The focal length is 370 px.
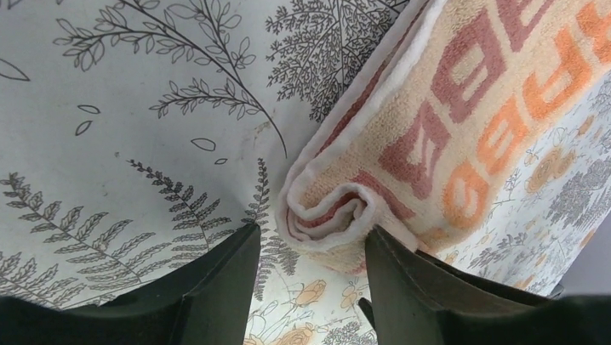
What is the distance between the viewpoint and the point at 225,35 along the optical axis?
107mm

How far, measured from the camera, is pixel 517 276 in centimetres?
43.3

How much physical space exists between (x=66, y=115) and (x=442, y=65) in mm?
131

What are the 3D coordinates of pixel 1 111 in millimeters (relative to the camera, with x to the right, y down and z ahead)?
(-71, -14, 87)

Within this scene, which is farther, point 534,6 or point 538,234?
point 538,234

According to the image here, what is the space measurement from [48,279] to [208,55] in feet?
0.28

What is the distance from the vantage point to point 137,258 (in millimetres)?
127

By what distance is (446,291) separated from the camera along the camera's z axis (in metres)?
0.08

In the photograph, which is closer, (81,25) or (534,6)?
(81,25)

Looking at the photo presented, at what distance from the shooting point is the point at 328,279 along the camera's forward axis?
20.0cm

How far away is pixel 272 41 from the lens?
115mm

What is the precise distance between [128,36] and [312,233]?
0.303 ft

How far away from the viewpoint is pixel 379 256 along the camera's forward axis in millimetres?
114

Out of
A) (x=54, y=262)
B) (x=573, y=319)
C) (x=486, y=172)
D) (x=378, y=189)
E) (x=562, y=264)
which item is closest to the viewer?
(x=573, y=319)

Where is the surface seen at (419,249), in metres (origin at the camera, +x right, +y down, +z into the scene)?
(0.058, 0.039, 0.183)

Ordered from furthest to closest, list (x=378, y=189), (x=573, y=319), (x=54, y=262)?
(x=378, y=189) > (x=54, y=262) > (x=573, y=319)

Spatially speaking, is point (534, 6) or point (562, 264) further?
point (562, 264)

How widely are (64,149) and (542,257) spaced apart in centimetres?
53.1

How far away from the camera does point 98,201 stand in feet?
0.36

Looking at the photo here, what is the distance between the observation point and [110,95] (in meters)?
0.10

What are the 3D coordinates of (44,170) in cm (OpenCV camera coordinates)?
(-6.9, -0.1, 9.8)

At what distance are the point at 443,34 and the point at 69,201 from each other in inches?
5.54

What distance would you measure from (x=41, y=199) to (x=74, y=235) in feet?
0.05
